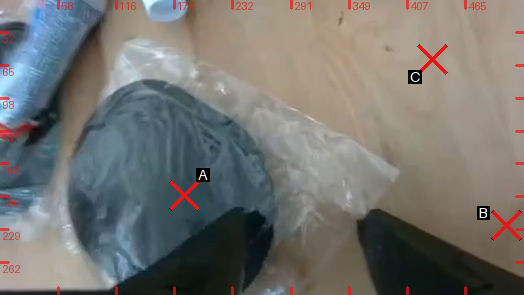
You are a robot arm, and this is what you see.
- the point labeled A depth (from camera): 4.2 inches
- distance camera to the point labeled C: 4.2 inches
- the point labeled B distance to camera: 3.6 inches
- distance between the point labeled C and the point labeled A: 3.5 inches
